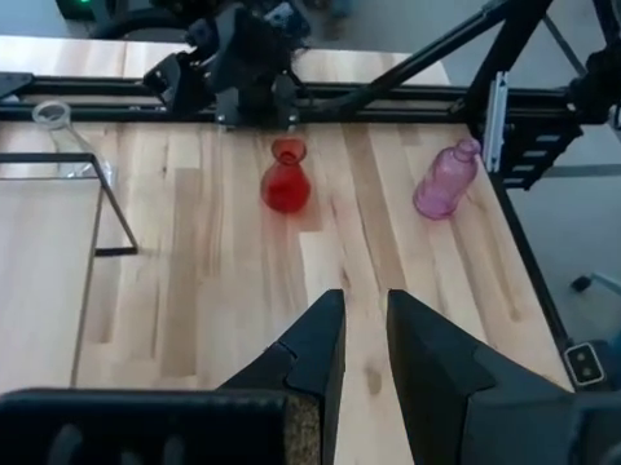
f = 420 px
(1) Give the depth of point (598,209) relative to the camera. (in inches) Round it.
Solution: 71 in
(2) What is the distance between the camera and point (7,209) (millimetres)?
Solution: 380 mm
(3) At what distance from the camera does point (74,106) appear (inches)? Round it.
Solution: 25 in
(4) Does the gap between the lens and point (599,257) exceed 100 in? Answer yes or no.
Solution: No
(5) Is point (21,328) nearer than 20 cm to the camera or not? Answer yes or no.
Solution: No
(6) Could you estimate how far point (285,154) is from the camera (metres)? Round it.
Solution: 0.53 m
